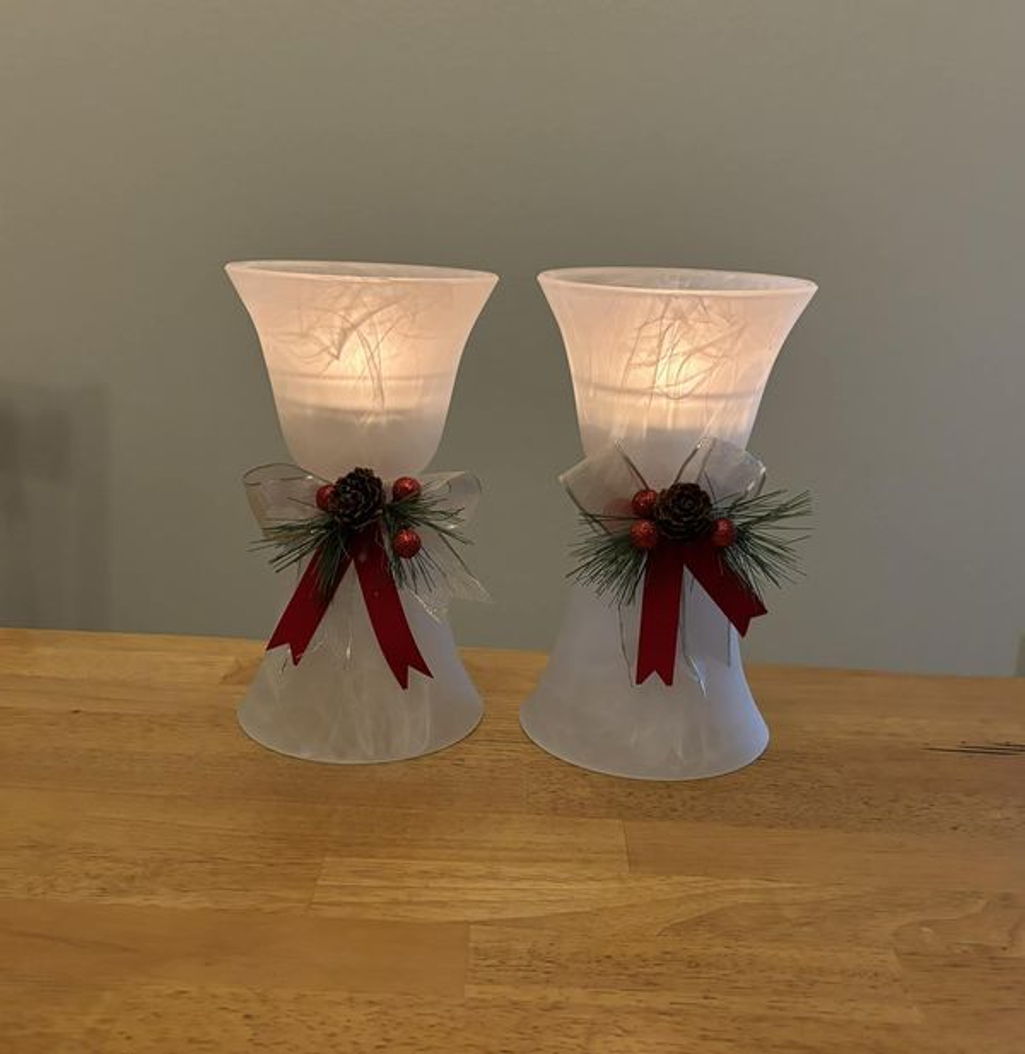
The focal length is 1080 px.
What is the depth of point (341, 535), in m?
0.620
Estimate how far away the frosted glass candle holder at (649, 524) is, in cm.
61.9
